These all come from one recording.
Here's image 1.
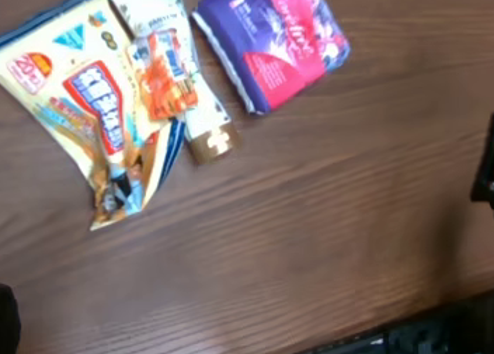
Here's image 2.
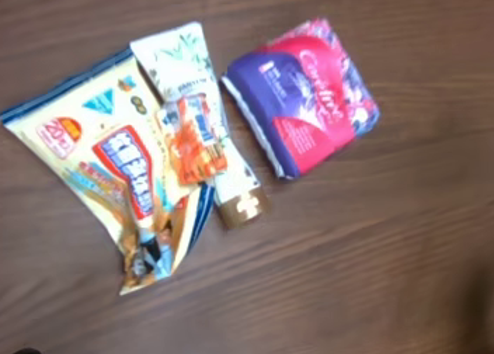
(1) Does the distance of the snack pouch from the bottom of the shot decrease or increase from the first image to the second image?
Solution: Decrease.
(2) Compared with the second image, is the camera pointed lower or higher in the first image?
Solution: Lower.
